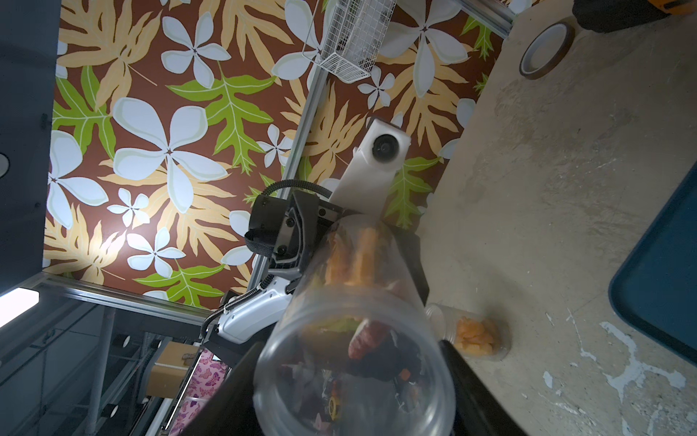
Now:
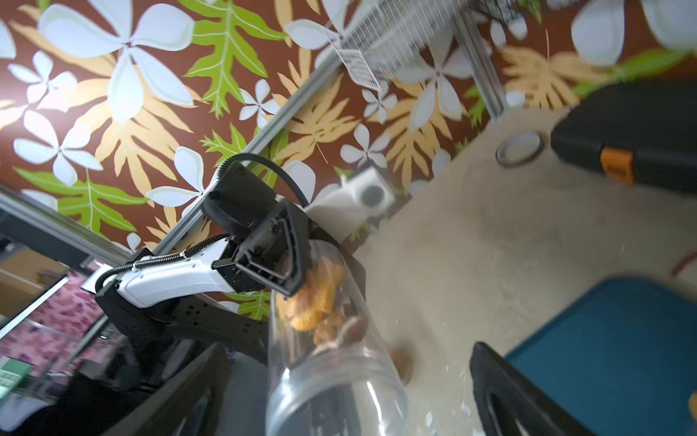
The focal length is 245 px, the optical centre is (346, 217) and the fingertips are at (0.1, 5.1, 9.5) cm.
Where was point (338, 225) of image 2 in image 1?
[362, 197]
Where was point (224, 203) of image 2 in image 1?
[263, 237]
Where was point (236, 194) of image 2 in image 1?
[269, 224]
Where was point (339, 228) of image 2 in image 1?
[366, 201]
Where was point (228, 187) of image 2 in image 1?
[259, 221]
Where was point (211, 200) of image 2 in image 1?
[251, 239]
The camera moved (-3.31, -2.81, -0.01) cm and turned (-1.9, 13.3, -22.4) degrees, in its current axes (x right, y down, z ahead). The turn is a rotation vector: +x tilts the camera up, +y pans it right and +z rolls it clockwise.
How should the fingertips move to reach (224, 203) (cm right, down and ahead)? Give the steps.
In image 1: (263, 237)
Lens distortion: small
With the camera's turn undone = (263, 237) rotated by (1.9, -13.3, 22.4) degrees = (194, 182)
Shift in x = 194 - 224 = -30 px
Pixels from centre = 194 - 346 = -152 px
Depth = (focal length * move right - pixels from centre * move ahead) / shift = (245 * (-3.31) - (-152) * (-0.01)) / (-30) = (-810.95 - 1.52) / (-30) = -812.47 / (-30) = 27.1 cm
Right of the camera = (x - centre x) * depth / focal length = (224 - 346) * 27.1 / 245 = -13.5 cm
Down from the camera = (y - centre y) * depth / focal length = (203 - 217) * 27.1 / 245 = -1.5 cm
Offset = (right, down, depth) - fingertips = (-13.5, -1.5, 27.1) - (0.1, 5.1, 9.5) = (-13.6, -6.6, 17.6) cm
Between the fingers? no
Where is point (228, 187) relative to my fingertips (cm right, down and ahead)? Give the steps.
In image 1: (259, 221)
Lens distortion: small
With the camera's turn undone = (259, 221) rotated by (1.9, -13.3, 22.4) degrees = (197, 164)
Shift in x = 197 - 228 = -31 px
Pixels from centre = 197 - 346 = -149 px
Depth = (focal length * move right - pixels from centre * move ahead) / shift = (245 * (-3.31) - (-149) * (-0.01)) / (-31) = (-810.95 - 1.49) / (-31) = -812.44 / (-31) = 26.2 cm
Right of the camera ~ -12.7 cm
Down from the camera ~ -2.9 cm
Offset = (right, down, depth) - fingertips = (-12.7, -2.9, 26.2) - (0.1, 5.1, 9.5) = (-12.8, -8.0, 16.7) cm
Between the fingers? no
